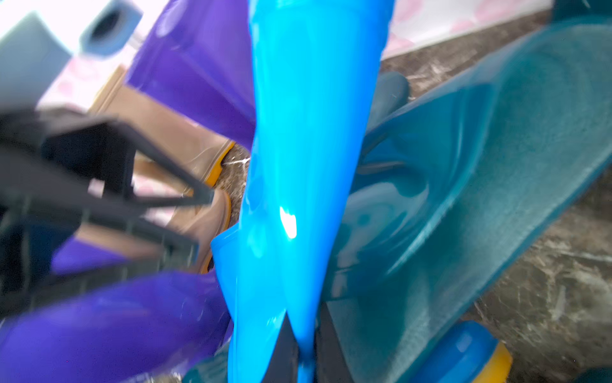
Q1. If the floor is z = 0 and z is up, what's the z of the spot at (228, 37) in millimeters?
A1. 227 mm

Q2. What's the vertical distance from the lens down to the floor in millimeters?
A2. 297 mm

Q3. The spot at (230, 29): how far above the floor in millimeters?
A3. 228 mm

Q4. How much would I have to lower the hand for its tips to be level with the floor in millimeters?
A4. 206 mm

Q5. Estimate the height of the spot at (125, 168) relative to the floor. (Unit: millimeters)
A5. 259 mm

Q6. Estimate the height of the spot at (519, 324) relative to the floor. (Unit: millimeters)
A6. 0 mm

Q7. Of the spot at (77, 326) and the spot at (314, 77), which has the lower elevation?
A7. The spot at (77, 326)

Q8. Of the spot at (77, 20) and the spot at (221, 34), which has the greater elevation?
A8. The spot at (77, 20)

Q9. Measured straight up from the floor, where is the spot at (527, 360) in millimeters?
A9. 0 mm

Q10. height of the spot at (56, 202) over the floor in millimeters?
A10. 286 mm

